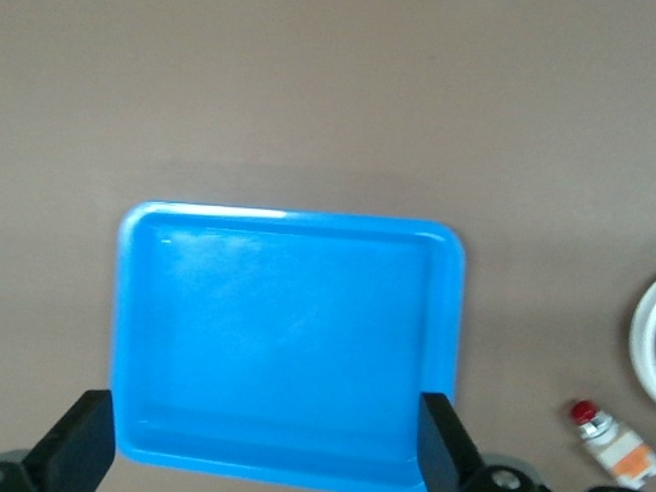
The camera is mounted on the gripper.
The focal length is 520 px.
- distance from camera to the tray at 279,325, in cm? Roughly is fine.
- Looks like 52 centimeters.
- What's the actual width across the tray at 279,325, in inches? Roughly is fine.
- Just about 13 inches.
